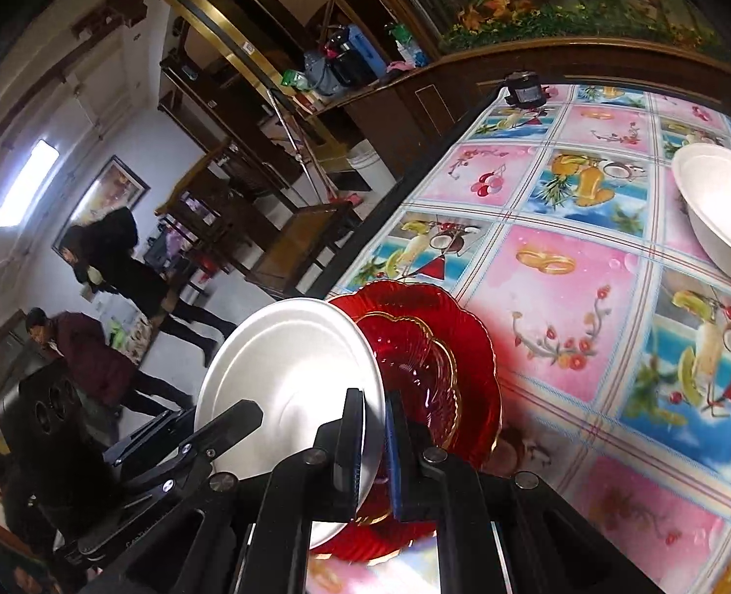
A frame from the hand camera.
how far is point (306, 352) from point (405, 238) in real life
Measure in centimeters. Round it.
20 cm
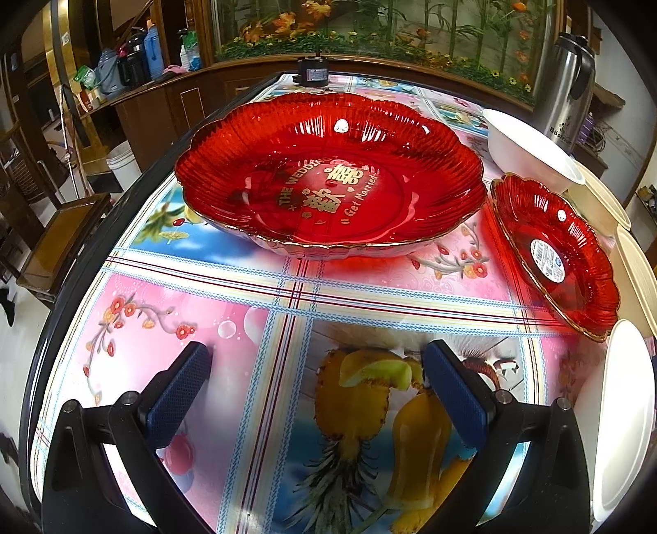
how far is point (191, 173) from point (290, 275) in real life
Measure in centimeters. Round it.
9 cm
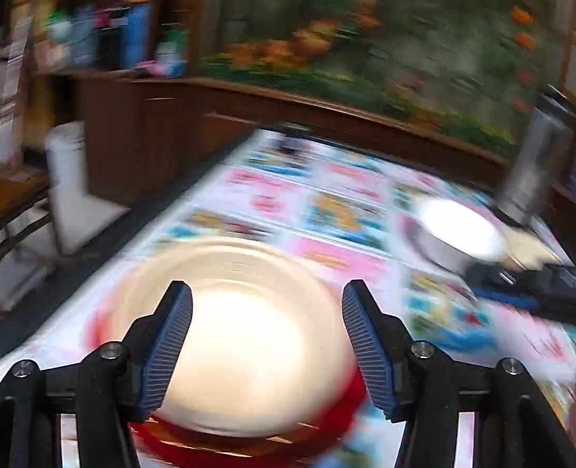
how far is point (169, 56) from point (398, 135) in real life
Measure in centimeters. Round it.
113 cm
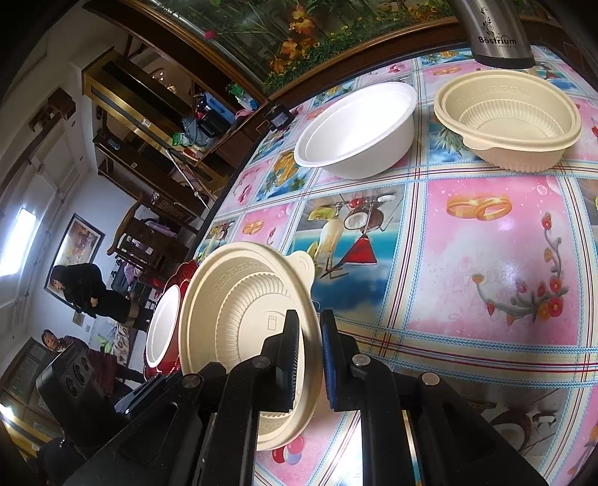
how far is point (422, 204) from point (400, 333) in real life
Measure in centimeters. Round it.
10 cm
